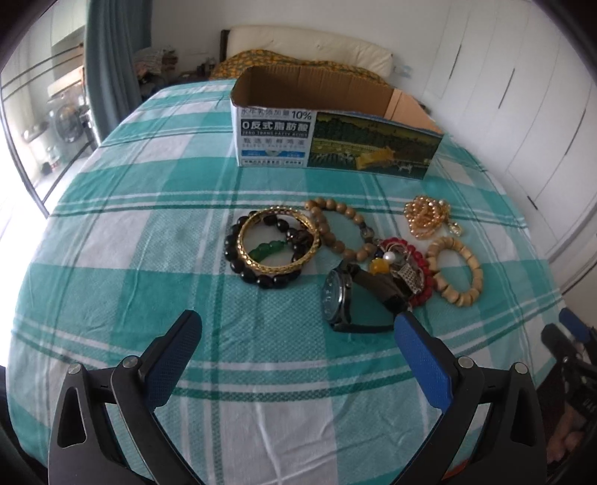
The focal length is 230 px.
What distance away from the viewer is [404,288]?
17.7cm

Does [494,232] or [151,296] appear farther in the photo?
[494,232]

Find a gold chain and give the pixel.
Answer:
(427, 218)

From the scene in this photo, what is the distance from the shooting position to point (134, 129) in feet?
1.066

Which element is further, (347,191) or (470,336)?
(347,191)

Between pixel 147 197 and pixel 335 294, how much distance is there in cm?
22.8

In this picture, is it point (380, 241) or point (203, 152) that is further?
point (203, 152)

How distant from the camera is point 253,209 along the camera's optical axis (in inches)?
8.99

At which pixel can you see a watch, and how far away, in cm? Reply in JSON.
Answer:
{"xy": [338, 299], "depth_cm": 14.7}

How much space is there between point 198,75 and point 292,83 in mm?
2195

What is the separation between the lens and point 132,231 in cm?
19.2

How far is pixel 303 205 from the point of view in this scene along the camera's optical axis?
24.0 cm

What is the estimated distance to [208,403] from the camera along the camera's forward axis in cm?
11.9

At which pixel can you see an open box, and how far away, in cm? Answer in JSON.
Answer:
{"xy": [336, 142], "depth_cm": 25.2}

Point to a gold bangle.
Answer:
(278, 241)

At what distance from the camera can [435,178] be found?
1.070ft

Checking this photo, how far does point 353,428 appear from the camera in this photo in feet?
0.390

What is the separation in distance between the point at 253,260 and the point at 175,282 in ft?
0.225

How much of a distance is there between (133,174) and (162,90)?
500 mm

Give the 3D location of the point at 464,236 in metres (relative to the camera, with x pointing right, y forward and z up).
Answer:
(0.226, 0.250, 0.014)

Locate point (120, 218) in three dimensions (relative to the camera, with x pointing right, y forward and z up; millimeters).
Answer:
(-194, 199, 32)
